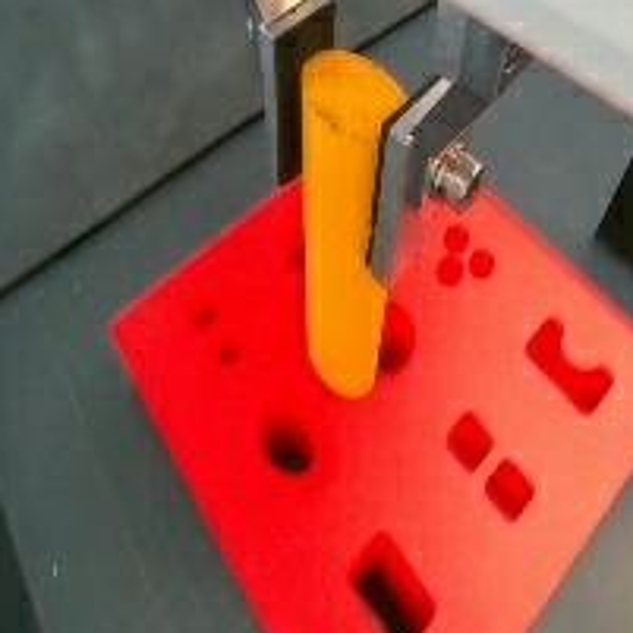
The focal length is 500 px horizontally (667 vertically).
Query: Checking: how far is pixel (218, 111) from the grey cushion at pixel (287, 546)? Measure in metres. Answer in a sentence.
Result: I don't see the grey cushion anywhere in the frame.
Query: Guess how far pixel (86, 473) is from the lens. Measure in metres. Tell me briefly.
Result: The camera is 0.30 m from pixel (86, 473).
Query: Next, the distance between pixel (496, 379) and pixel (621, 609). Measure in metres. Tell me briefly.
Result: 0.11 m or so.
